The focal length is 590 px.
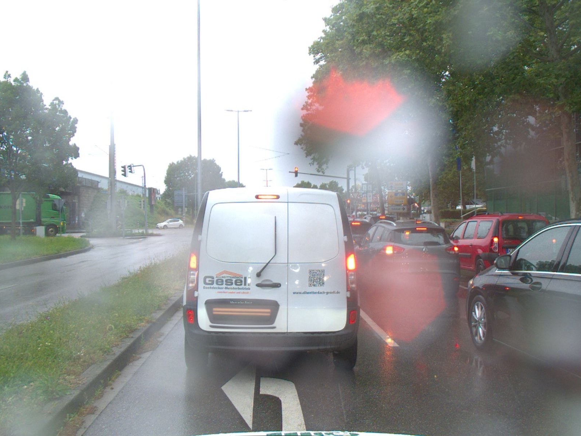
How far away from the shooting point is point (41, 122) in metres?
31.6

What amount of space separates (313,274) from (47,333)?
3188mm

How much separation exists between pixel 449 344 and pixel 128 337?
708 cm

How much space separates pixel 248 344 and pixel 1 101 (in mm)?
29516

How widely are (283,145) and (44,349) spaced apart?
291cm

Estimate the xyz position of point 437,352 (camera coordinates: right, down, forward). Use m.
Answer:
(2.79, 2.43, 11.20)

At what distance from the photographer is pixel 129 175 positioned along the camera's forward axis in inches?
2373

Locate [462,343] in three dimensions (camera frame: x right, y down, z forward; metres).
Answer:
(3.31, 2.30, 11.35)

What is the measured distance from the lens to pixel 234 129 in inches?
214

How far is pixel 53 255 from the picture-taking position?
26123 mm

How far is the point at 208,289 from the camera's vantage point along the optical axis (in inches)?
217

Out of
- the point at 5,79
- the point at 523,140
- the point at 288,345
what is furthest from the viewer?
the point at 5,79

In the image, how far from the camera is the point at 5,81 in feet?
103

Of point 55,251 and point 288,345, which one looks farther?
point 55,251

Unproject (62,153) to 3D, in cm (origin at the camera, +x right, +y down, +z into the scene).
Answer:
(-1232, -332, 3150)

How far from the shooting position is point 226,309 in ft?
17.8

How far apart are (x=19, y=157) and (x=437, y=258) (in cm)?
2847

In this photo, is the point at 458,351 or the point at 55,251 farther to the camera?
the point at 55,251

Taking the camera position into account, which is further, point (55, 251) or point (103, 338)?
point (55, 251)

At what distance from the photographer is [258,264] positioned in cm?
544

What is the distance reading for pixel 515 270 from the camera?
248 inches

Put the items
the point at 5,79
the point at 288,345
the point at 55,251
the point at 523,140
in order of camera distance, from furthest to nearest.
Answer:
the point at 5,79
the point at 523,140
the point at 55,251
the point at 288,345

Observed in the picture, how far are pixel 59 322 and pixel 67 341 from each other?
5.00 feet
